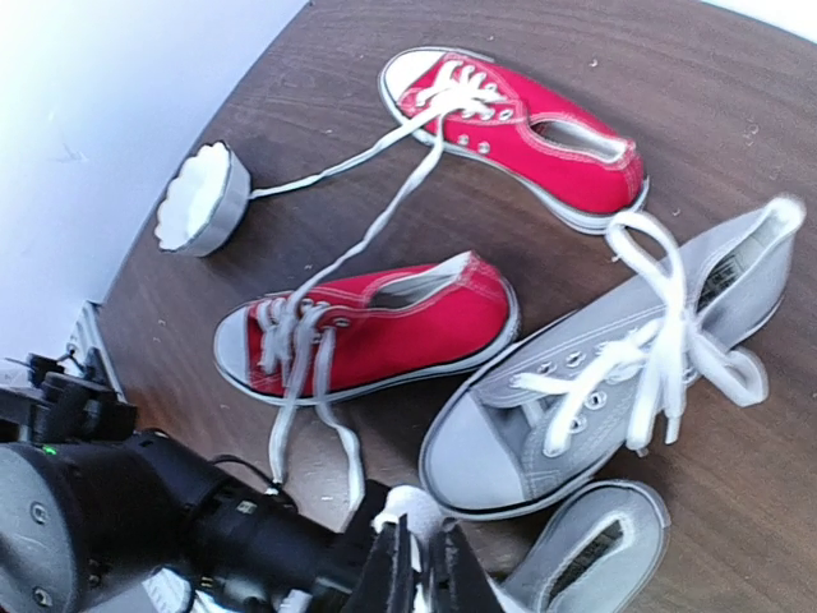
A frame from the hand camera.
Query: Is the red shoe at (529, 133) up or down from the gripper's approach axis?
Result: Up
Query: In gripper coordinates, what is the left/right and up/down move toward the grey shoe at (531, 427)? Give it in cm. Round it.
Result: Right 6 centimetres and down 6 centimetres
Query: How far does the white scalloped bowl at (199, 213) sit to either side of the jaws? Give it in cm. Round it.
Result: Left 24 centimetres
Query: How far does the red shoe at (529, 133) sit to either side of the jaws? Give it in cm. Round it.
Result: Right 7 centimetres
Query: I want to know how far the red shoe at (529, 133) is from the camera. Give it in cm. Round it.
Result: Approximately 25 centimetres
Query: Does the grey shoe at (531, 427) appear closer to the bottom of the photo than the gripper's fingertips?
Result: No
